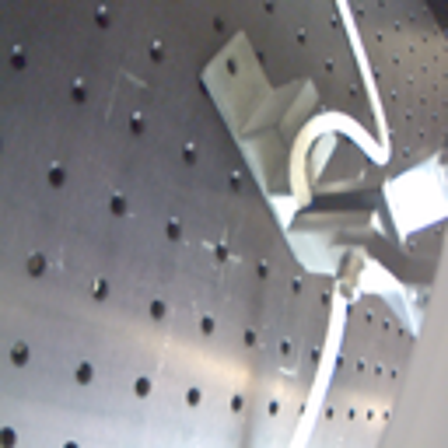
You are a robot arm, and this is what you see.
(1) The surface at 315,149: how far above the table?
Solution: Relative to the table, the height of the surface at 315,149 is 2.7 cm.
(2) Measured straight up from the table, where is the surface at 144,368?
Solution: Measured up from the table, the surface at 144,368 is at 0.0 cm.
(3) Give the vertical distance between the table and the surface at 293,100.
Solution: Measured up from the table, the surface at 293,100 is at 2.6 cm.
